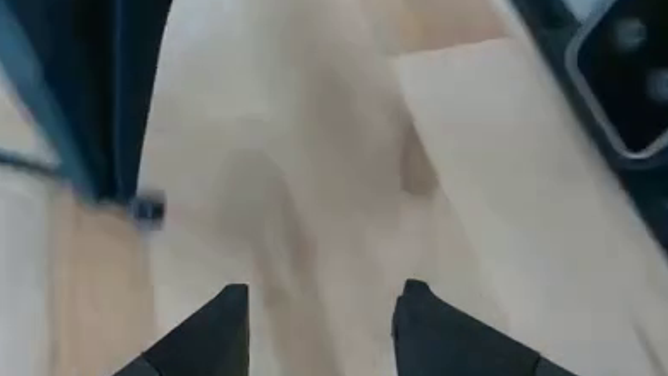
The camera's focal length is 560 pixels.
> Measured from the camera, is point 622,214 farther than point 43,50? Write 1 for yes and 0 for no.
1
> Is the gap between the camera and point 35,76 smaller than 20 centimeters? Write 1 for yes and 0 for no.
1
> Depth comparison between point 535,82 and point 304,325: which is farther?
Point 535,82
